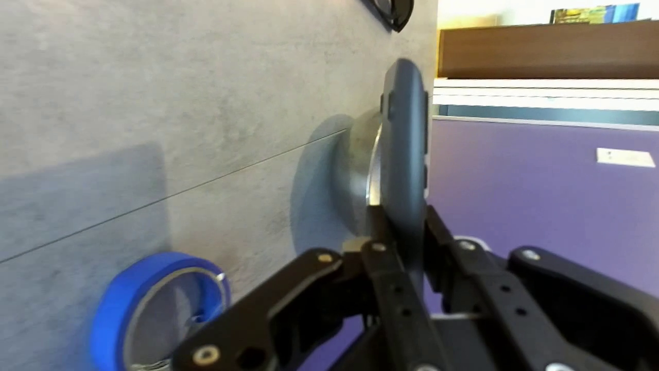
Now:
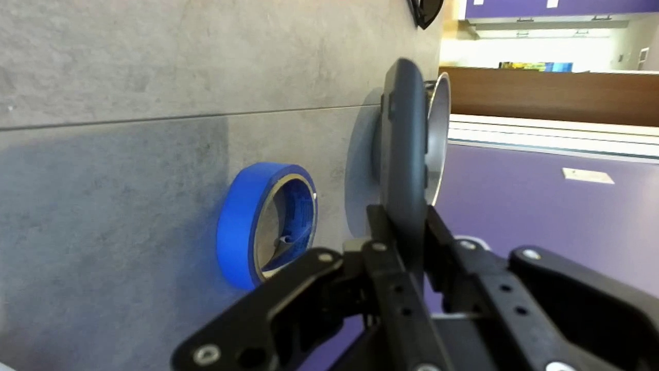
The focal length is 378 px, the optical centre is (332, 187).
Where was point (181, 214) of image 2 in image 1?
[28, 349]
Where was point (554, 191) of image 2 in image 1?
[581, 178]
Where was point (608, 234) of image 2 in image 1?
[634, 233]
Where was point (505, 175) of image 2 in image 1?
[529, 159]
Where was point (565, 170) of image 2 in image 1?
[599, 151]
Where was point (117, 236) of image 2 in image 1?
out of view
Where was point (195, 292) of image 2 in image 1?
out of view
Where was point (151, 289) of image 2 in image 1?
out of view
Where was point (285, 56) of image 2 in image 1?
[166, 141]
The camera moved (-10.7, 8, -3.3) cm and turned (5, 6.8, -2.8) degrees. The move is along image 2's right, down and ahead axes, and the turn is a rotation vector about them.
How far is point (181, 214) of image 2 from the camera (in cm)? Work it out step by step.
Match in image 1: (28, 349)
Lens distortion: small
With the camera's turn undone = (28, 349) rotated by (-5, -6.8, 2.8) degrees = (-81, 393)
Parallax in x = -81 - 181 = -262 px
Pixels from centre = -81 - 332 = -413 px
Depth = (focal length * move right - pixels from centre * move ahead) / parallax = (378 * (-10.7) - (-413) * (-3.3)) / (-262) = (-4044.6 - 1362.9) / (-262) = -5407.5 / (-262) = 20.6 cm
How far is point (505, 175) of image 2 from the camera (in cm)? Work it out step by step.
Match in image 1: (529, 159)
Lens distortion: small
With the camera's turn undone = (529, 159) rotated by (-5, -6.8, 2.8) degrees = (475, 201)
Parallax in x = 475 - 505 = -30 px
Pixels from centre = 475 - 332 = 143 px
Depth = (focal length * move right - pixels from centre * move ahead) / parallax = (378 * (-10.7) - 143 * (-3.3)) / (-30) = (-4044.6 - (-471.9)) / (-30) = -3572.7 / (-30) = 119.1 cm
